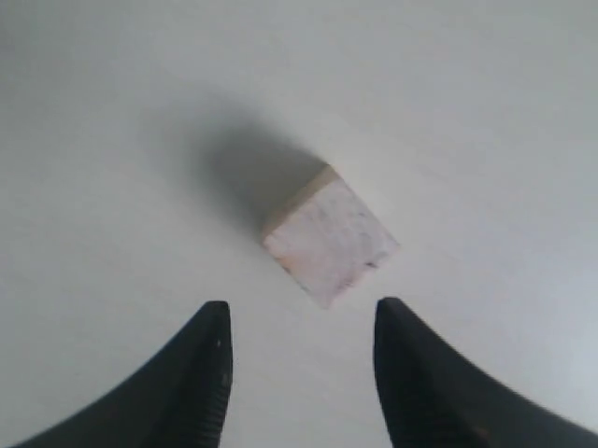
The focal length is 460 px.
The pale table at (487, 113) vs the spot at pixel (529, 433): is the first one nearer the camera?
No
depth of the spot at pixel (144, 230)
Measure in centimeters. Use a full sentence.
In this image, the depth of the spot at pixel (144, 230) is roughly 21.1 cm.
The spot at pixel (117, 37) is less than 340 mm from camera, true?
Yes
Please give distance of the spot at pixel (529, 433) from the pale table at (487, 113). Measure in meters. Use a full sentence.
In the real scene, the spot at pixel (529, 433) and the pale table at (487, 113) are separated by 0.165 m, point to point.
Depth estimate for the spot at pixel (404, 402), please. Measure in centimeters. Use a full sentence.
The spot at pixel (404, 402) sits 9.4 cm from the camera.
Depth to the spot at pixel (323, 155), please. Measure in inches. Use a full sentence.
The range from the camera to the spot at pixel (323, 155) is 8.1 in.
